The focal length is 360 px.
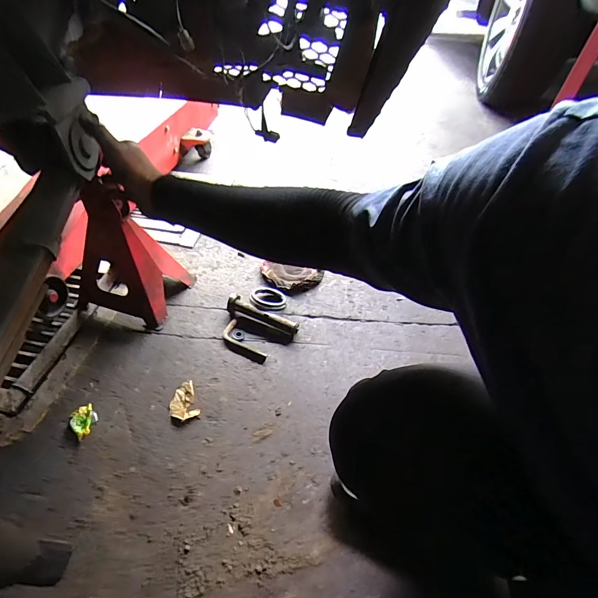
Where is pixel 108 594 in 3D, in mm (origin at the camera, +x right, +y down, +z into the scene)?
(-305, 474, 517)

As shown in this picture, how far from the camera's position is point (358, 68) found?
2.537ft

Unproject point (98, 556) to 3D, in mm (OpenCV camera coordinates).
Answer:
(-339, 435, 549)

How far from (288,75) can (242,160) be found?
2.531ft

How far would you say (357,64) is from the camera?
0.77 meters

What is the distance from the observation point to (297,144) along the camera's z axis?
1511 millimetres

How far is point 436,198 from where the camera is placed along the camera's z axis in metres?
0.26

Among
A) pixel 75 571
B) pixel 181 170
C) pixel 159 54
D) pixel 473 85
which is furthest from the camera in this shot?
pixel 473 85

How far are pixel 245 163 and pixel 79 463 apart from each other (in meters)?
1.31

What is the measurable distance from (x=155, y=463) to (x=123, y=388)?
198 millimetres

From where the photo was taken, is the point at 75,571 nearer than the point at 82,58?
Yes

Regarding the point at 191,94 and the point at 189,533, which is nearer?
the point at 189,533

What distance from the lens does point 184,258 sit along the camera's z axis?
3.591 feet

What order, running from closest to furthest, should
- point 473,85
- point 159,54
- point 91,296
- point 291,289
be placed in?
1. point 159,54
2. point 91,296
3. point 291,289
4. point 473,85

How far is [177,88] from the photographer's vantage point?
87.2cm

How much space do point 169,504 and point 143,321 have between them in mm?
448

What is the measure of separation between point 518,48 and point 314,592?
2739 mm

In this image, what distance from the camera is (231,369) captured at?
0.82 meters

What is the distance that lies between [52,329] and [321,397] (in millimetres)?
711

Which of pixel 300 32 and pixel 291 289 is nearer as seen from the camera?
pixel 300 32

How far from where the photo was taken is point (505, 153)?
8.46 inches

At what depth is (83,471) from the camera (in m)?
0.64

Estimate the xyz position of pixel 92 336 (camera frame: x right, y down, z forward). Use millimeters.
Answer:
(-513, 96, 852)
